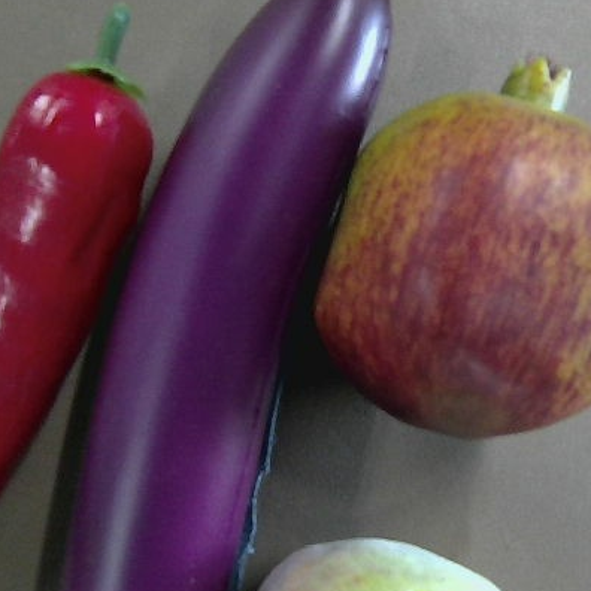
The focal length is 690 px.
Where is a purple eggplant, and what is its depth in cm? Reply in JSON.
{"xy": [260, 161], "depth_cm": 15.3}
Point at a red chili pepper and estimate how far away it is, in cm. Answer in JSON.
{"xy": [75, 154], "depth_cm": 15.7}
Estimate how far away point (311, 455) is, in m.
0.19
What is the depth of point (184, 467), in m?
0.15
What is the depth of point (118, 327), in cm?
15.9
